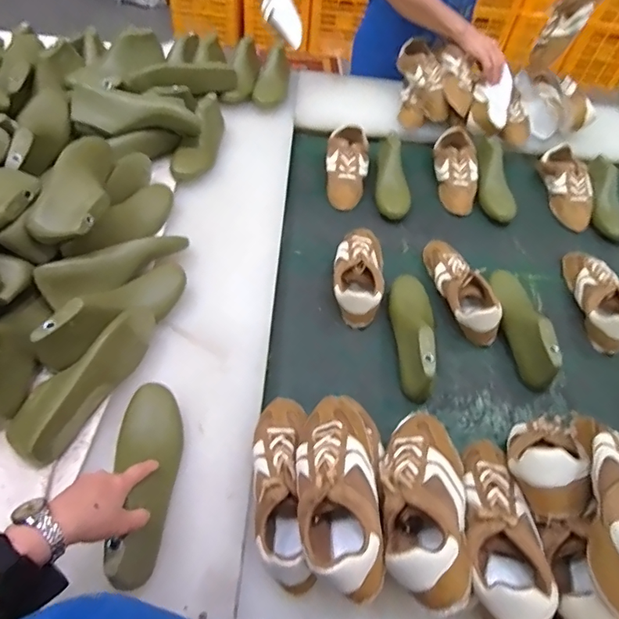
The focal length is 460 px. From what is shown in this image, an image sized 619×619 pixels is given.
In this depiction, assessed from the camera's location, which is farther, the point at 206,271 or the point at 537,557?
the point at 206,271

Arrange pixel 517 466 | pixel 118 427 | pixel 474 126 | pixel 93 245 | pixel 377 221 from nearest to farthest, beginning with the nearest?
pixel 517 466, pixel 118 427, pixel 93 245, pixel 377 221, pixel 474 126

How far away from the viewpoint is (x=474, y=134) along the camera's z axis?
3.795ft

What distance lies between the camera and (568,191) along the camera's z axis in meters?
1.094

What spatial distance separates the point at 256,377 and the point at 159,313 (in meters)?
0.196

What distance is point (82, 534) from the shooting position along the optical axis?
448 mm

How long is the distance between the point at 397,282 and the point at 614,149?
905 millimetres

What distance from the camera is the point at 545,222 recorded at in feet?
3.614

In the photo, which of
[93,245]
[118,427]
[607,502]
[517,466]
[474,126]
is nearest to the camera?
[607,502]

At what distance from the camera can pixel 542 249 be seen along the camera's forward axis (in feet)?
3.384

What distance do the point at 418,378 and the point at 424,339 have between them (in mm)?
65

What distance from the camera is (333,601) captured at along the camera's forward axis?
0.543m

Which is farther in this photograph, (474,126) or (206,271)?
(474,126)

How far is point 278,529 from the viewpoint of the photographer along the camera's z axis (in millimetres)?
587

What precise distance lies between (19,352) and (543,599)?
72.1 centimetres

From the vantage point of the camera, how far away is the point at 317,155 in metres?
1.153

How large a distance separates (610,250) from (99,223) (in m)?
1.086

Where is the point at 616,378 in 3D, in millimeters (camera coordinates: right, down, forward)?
(561, 127, 843)

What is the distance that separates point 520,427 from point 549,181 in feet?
2.385

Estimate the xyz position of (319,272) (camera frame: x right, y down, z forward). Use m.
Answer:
(0.020, -0.075, 0.930)

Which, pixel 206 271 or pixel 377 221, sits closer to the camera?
pixel 206 271

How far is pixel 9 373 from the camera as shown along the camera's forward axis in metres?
0.651

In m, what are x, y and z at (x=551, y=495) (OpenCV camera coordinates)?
(0.284, 0.219, 0.541)
